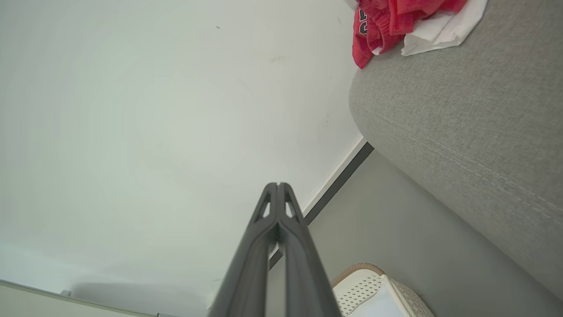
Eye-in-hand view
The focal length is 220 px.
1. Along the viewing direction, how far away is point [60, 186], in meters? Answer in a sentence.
Along the camera's viewing axis, point [60, 186] is 0.655 meters out.
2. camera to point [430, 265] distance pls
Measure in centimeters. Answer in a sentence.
Point [430, 265] sits 46.0 centimeters from the camera.
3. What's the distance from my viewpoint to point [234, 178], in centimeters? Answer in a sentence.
The camera is separated from point [234, 178] by 73.7 centimeters.
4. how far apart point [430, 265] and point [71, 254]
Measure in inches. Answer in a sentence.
The vector from point [430, 265] to point [71, 254] has a length of 47.3 inches.
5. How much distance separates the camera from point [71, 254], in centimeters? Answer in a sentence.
From the lens, point [71, 254] is about 79.8 centimeters away.
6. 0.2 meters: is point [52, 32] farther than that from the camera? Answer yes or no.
yes
